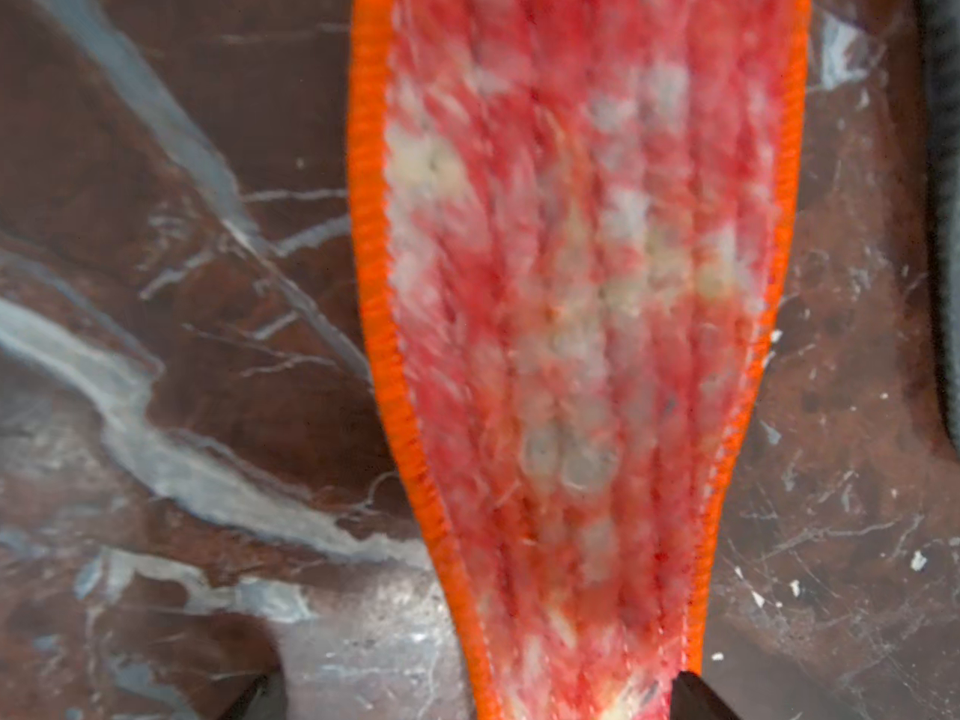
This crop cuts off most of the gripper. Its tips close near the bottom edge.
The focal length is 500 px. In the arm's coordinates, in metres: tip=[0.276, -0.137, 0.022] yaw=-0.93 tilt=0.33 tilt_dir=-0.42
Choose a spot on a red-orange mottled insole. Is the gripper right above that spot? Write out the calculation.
Red-orange mottled insole: pixel (575, 110)
Spot straight below the gripper: (475, 684)
Gap right in the picture ~ 0.015 m
Gap up in the picture ~ 0.094 m
Picture right, in the arm's axes = (cos(yaw), sin(yaw)) = (cos(-0.93), sin(-0.93)) = (0.598, -0.802)
Picture up, in the arm's axes = (-sin(yaw), cos(yaw)) = (0.802, 0.598)
Move = gap right * picture right + gap up * picture up = 0.015 * (0.598, -0.802) + 0.094 * (0.802, 0.598) = (0.084, 0.044) m
New position = tip + move = (0.276, -0.137) + (0.084, 0.044) = (0.360, -0.093) m
Length of the move = sqrt(0.084**2 + 0.044**2) = 0.095 m
Lined up (within 0.02 m)? 0.095 >= 0.02, so no
